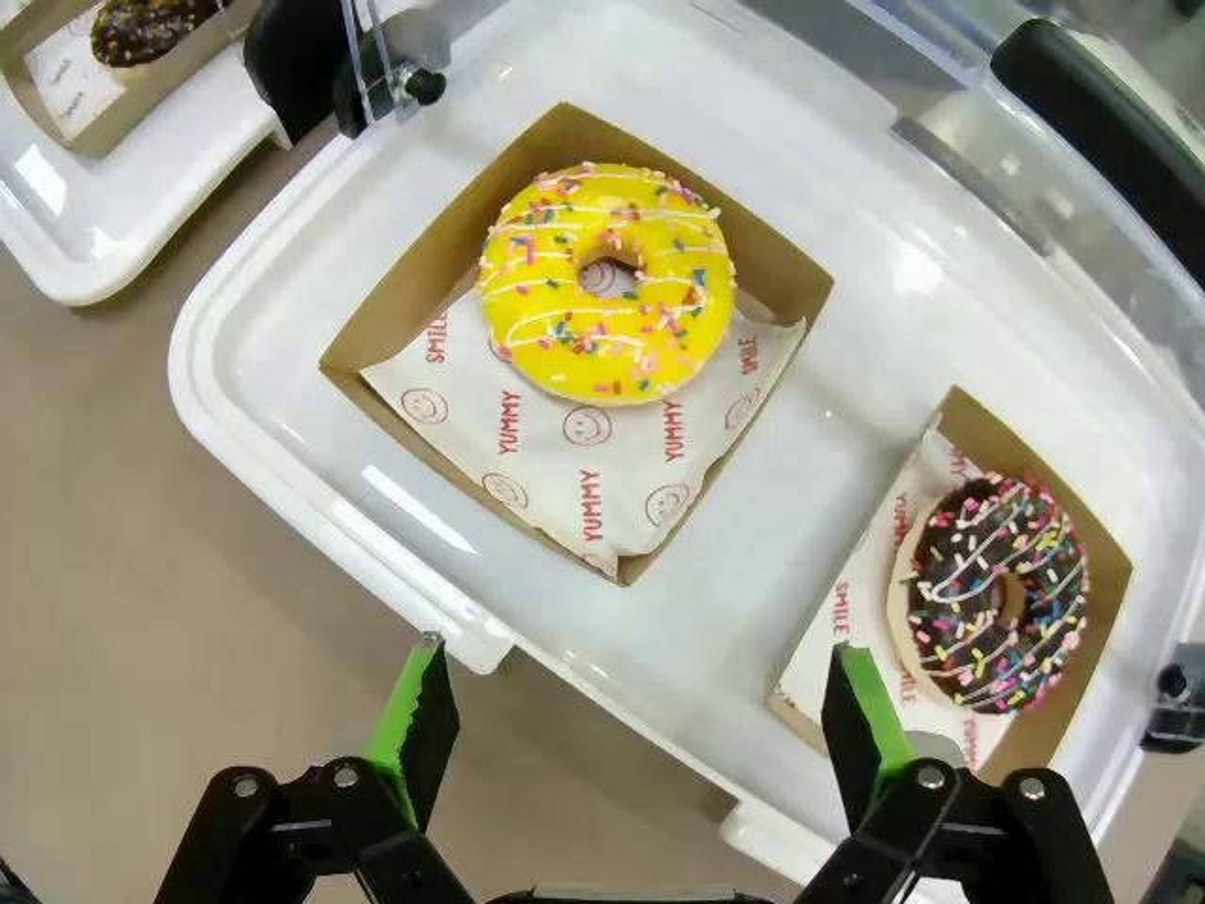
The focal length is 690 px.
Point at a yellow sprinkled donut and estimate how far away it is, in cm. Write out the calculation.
Position in the image: (626, 349)
Edges: (481, 259), (732, 309)
Size in the image = √((732 − 481)² + (309 − 259)²) = 256 px
Real size ≈ 9.1 cm
Distance = focal length × real size / size in the image = 690 × 9.1 / 256 = 24.5 cm
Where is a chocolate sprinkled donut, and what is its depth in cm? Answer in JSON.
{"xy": [993, 545], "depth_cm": 22.3}
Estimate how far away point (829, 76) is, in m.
0.277
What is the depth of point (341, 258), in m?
0.243
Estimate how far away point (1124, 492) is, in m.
0.279
